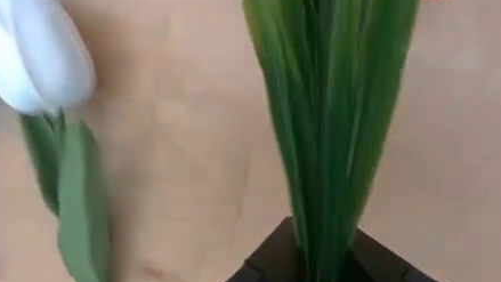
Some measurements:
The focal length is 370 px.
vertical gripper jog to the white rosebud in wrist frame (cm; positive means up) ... 4.8
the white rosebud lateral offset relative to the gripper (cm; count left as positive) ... 9.0
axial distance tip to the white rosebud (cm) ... 2.6
